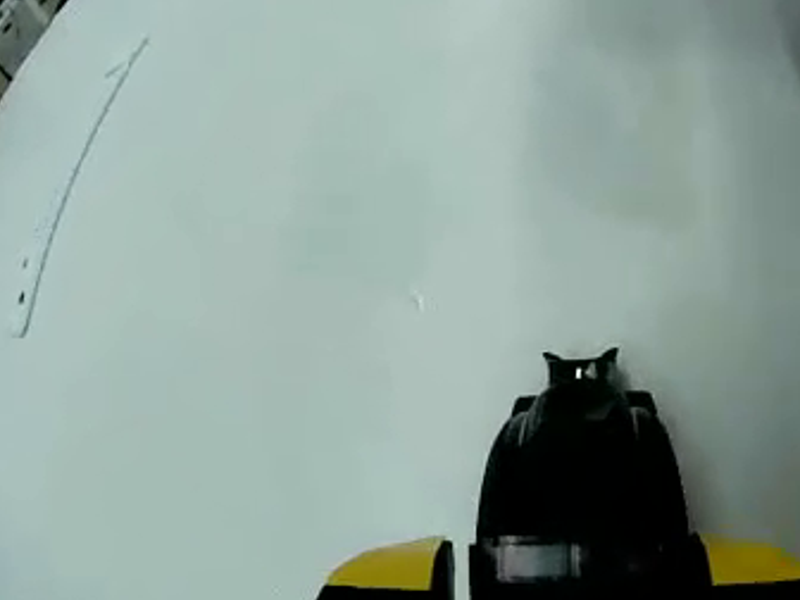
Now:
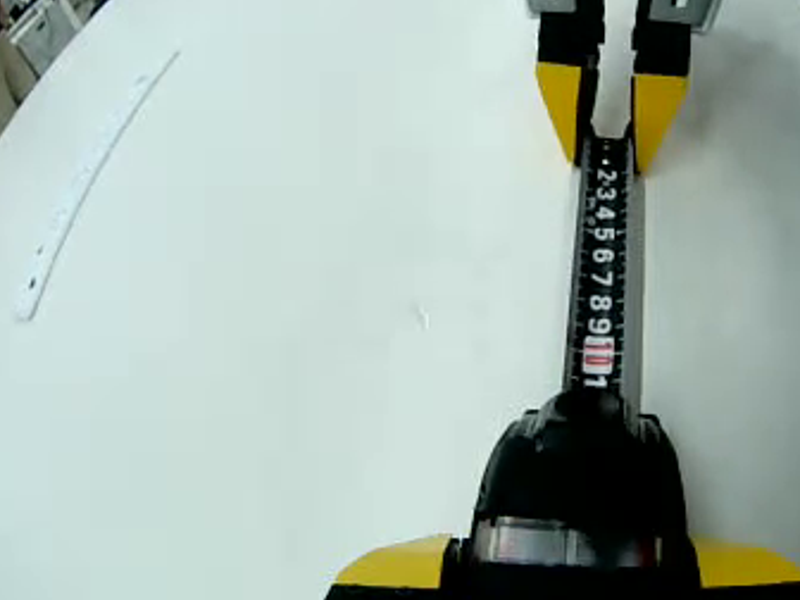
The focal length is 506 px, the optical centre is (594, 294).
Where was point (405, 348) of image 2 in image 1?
[390, 334]
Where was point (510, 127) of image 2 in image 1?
[484, 93]
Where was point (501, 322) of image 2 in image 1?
[485, 301]
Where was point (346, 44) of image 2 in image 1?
[312, 17]
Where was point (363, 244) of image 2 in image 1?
[340, 227]
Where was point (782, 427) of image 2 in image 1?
[777, 397]
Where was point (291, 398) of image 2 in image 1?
[281, 393]
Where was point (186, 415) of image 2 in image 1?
[182, 418]
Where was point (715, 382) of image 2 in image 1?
[707, 352]
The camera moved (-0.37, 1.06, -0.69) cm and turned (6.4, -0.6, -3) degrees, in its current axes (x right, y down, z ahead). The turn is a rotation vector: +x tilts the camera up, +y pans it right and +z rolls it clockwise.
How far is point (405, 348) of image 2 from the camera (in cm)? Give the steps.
Match in image 1: (390, 334)
Lens distortion: too large to triangulate
Depth by eye: about 19.3 cm
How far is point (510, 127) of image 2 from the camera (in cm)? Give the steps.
Match in image 1: (484, 93)
Lens distortion: too large to triangulate
Depth by eye: about 24.5 cm
